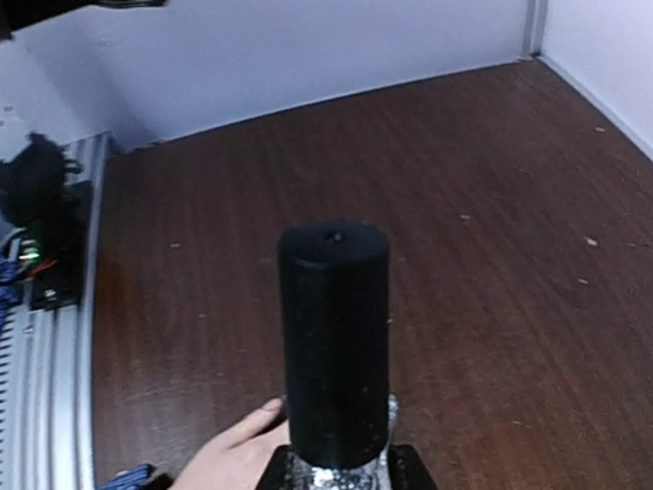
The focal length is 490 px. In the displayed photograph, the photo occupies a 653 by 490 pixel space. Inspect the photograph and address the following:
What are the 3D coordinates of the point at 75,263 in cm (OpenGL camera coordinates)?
(-28.4, -2.5, -50.9)

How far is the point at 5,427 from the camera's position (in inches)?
15.27

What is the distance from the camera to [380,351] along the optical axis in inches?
2.54

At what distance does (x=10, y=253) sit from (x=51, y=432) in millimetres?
262

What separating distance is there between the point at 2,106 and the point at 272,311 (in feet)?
1.102

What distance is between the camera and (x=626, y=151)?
0.558 m

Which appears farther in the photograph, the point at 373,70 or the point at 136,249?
the point at 373,70

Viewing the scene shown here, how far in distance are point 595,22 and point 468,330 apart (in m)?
0.514

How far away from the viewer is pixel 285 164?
1.957 ft

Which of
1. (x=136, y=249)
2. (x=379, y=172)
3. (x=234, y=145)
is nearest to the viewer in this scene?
(x=136, y=249)

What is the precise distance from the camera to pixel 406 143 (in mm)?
601

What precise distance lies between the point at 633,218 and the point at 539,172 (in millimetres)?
128

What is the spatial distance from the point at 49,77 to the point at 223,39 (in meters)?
0.253

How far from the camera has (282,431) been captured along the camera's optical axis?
0.359 m

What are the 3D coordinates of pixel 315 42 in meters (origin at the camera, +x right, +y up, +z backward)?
(-0.017, 0.292, -0.669)

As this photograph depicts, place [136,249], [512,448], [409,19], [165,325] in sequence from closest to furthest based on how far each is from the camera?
[512,448] < [165,325] < [136,249] < [409,19]

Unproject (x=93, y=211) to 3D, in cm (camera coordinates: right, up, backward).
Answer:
(-29.5, 3.8, -57.2)

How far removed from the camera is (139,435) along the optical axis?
38.5cm

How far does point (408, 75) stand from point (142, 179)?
0.444 m

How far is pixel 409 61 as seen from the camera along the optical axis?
73.4cm

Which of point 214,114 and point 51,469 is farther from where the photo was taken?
point 214,114

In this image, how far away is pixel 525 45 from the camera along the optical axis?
768 millimetres

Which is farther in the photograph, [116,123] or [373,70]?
[373,70]
